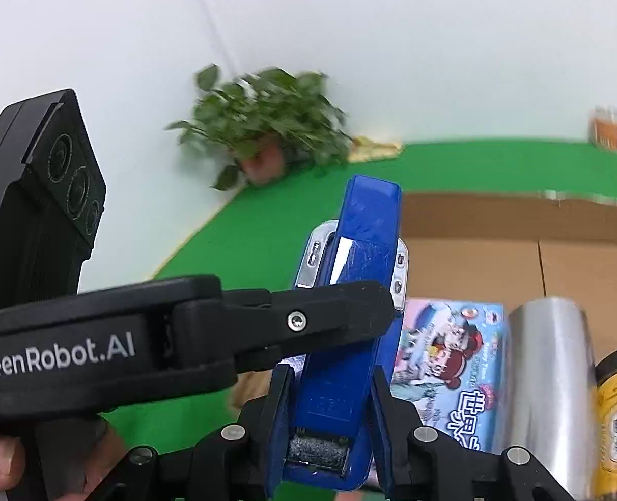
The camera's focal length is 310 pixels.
Is the spot at pixel [531, 96] further back in the scene than the spot at pixel [175, 249]? (yes/no)
Answer: No
Checking: how far is the spot at pixel [207, 64] from my camera right now? Give it in cm.
Answer: 81 cm
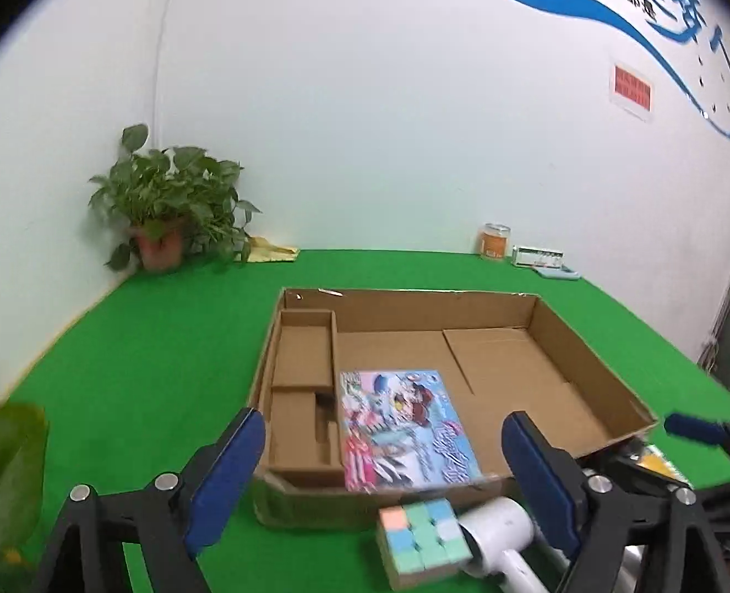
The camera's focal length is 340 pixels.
Is the spot at pixel [363, 412] further back in the scene than the spot at pixel [493, 278]? (yes/no)
Answer: No
Checking: how far is the spot at pixel [431, 226] from my camera right now? Give it in cm.
Answer: 99 cm
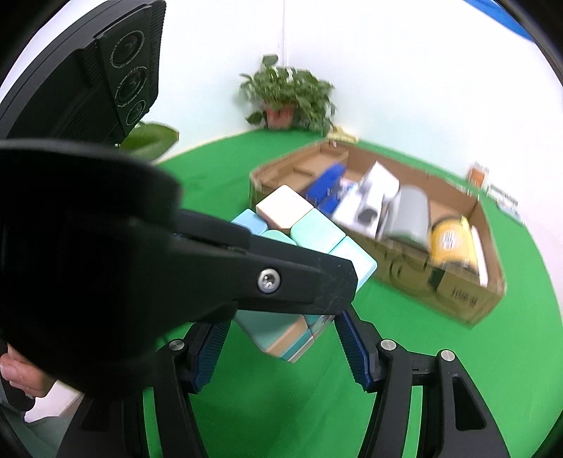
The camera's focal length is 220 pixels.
Is the spot at pixel [363, 307] further back in the scene than the spot at pixel [296, 61]? (yes/no)
Answer: No
Checking: how far is the spot at pixel [292, 279] from my camera right now? Give it in cm.
Answer: 7 cm
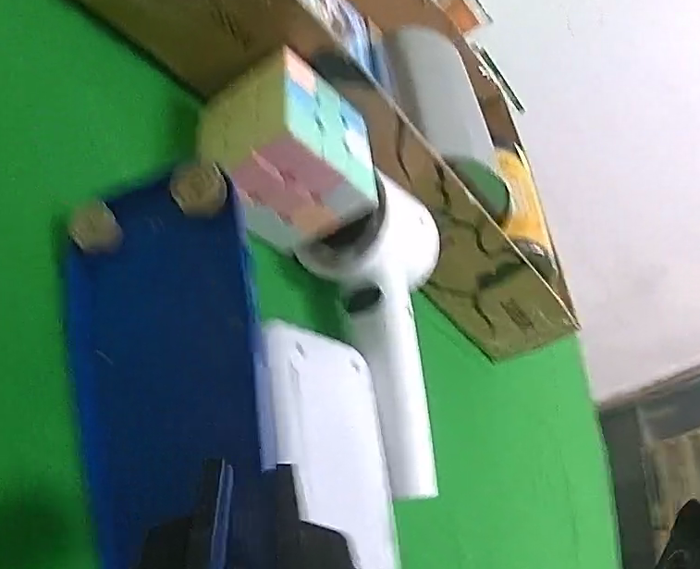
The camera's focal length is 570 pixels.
Is the spot at pixel [434, 525] further back in the scene than the spot at pixel [381, 515]? (yes/no)
Answer: Yes
Checking: how far is the spot at pixel [29, 176] from my camera right now? Give it in cm.
Answer: 16 cm
